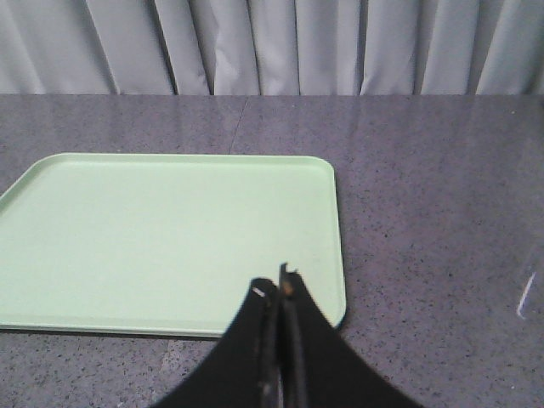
Prompt: what depth is the tray at (171, 239) at
Measure in mm. Just the number.
Response: 424

Prompt: Along the viewing direction, how far away is pixel (36, 83) (mm)? Just the number.
Response: 765

Prompt: Which sits in front relative to the camera, pixel (349, 394) or pixel (379, 68)?
Response: pixel (349, 394)

Prompt: How far away does pixel (152, 303) sit from the point where this was shot (mm)? Just the number.
Response: 361

Prompt: How far from the camera would you say pixel (65, 156) is (mm)? Just the number.
Response: 552

Prompt: What's the range from the camera to pixel (499, 233) (mm)? Just the number.
Response: 423

Prompt: what is distance between the tray at (171, 239) and pixel (379, 68)
Measure in mm. Just the number.
Response: 470

Prompt: Can you tell how far pixel (371, 39) is from the camera (mm)? Just the number.
Response: 674

